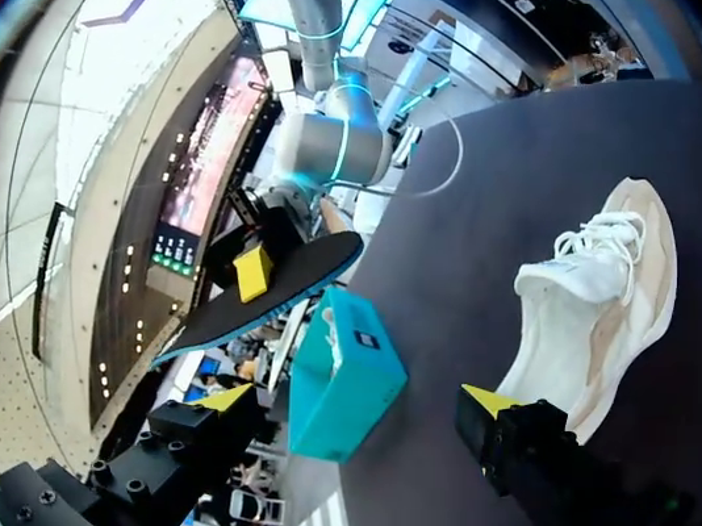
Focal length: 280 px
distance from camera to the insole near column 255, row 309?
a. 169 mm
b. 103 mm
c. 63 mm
a
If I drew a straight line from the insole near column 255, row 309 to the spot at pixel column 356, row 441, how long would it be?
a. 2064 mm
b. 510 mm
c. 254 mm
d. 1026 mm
b
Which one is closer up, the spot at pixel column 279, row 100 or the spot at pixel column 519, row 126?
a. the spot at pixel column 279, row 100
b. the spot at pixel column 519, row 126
b
